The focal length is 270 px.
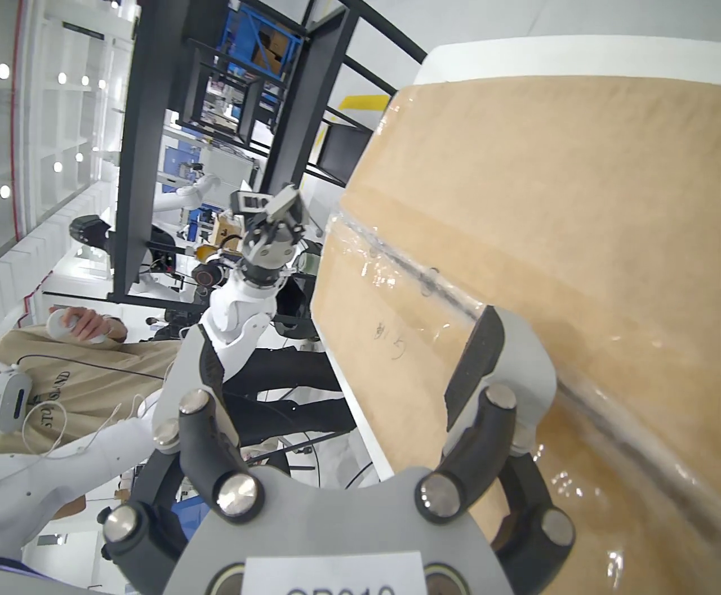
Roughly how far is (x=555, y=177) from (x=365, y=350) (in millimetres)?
162

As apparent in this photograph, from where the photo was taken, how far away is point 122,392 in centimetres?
71.6

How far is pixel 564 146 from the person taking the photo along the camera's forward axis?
11.2cm

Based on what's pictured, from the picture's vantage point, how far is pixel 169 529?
2.39 inches

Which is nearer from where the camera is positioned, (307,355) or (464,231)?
(464,231)

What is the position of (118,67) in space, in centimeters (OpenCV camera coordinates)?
(-329.3, -310.2, 326.6)

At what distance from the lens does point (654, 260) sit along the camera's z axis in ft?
0.266

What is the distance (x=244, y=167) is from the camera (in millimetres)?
3671

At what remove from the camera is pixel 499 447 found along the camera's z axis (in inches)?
2.54

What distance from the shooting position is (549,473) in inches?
3.76

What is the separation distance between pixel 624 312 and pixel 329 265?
229mm

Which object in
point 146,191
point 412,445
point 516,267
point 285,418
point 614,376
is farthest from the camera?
point 285,418

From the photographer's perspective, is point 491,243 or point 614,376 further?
point 491,243

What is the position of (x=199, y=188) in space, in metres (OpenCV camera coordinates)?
(-0.869, -0.571, 1.424)

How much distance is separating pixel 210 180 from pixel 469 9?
62.00 inches

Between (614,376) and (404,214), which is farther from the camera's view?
(404,214)

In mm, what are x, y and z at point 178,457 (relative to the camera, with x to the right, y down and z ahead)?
(-50, 45, 72)

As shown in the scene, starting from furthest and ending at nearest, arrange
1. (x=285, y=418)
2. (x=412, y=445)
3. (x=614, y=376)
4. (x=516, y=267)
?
(x=285, y=418), (x=412, y=445), (x=516, y=267), (x=614, y=376)

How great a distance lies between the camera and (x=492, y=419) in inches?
2.72

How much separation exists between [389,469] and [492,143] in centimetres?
21.0

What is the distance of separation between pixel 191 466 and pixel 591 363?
0.410ft

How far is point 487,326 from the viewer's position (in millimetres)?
91

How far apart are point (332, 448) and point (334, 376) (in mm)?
661
